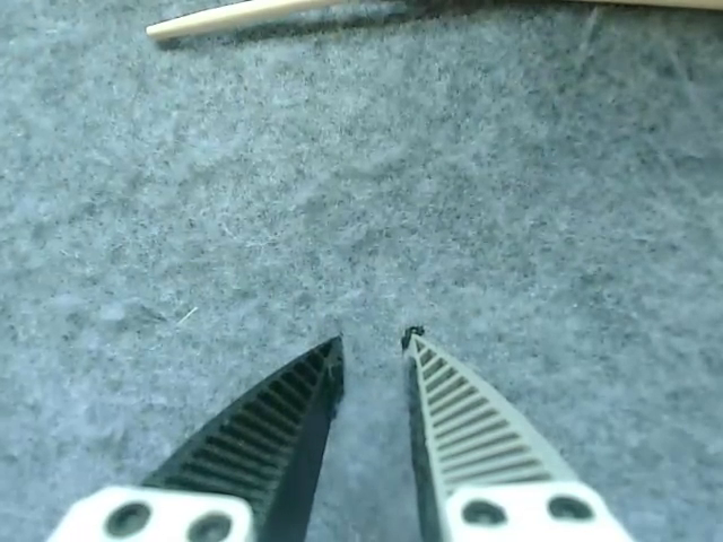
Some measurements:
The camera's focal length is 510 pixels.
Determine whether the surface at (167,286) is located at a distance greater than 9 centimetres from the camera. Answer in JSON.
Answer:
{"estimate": true}
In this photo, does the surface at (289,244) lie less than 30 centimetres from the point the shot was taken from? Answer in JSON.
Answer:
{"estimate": true}
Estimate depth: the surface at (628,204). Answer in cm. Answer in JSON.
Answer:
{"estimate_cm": 13.0}
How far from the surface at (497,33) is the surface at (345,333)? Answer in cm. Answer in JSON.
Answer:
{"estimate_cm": 9.2}
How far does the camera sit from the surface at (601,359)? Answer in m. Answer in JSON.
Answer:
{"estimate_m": 0.127}
